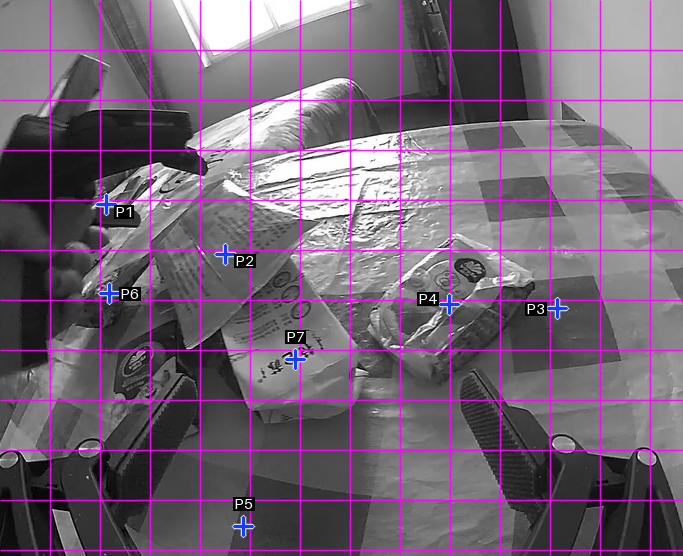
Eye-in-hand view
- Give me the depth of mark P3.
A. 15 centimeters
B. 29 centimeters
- A. 15 centimeters
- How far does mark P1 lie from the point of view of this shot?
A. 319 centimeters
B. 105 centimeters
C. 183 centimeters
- B. 105 centimeters
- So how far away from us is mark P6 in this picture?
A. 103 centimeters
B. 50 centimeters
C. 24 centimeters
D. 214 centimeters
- C. 24 centimeters
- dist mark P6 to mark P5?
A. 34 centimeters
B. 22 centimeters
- B. 22 centimeters
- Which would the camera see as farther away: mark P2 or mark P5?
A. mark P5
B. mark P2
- B. mark P2
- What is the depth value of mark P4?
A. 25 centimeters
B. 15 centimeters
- B. 15 centimeters
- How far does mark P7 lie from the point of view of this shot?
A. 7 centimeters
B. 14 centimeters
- B. 14 centimeters
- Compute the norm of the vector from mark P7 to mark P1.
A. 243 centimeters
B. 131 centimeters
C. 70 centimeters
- B. 131 centimeters
